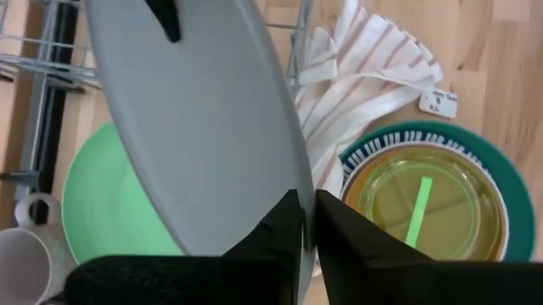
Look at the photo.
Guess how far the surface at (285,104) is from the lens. Its depth is about 0.118 metres.
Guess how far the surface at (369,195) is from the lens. Its depth is about 0.345 metres.
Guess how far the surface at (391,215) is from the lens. Its depth is about 0.342 metres.
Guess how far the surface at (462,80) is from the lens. Its depth is about 0.369 metres.
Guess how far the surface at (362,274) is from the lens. Its depth is about 0.057 metres.
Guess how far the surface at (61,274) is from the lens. Its depth is about 0.348 metres.
